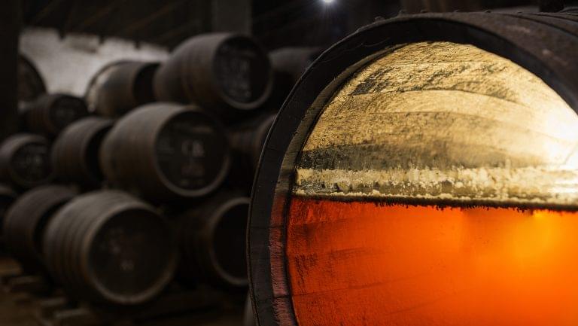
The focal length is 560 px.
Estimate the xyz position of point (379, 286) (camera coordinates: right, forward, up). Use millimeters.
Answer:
(222, 1365, -302)

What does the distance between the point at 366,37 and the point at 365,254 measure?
57 centimetres

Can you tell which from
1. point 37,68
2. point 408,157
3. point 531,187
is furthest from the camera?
point 37,68

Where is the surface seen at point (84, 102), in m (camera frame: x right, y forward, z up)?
(-2.93, 7.98, 0.87)

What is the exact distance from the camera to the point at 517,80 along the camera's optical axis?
1.12m

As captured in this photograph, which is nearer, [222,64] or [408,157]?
[408,157]

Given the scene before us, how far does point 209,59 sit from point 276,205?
3.48m

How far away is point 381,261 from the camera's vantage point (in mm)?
1385

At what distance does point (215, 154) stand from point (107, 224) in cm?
105

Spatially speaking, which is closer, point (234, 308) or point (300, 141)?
point (300, 141)

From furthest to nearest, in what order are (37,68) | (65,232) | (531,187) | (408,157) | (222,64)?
(37,68) > (222,64) > (65,232) > (408,157) > (531,187)

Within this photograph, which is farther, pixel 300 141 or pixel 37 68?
pixel 37 68

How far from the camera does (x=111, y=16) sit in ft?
48.4

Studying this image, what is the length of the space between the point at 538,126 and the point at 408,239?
1.37 feet

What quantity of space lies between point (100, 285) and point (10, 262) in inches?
189

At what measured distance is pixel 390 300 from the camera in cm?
138

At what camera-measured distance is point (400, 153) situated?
1.38m

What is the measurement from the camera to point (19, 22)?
8.33 m

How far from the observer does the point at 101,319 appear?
3977 mm

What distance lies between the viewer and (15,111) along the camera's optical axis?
8.15 m

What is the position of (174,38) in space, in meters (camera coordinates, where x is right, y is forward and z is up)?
(-3.33, 16.17, 3.62)

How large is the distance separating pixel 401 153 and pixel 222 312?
3656 millimetres

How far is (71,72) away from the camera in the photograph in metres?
14.3
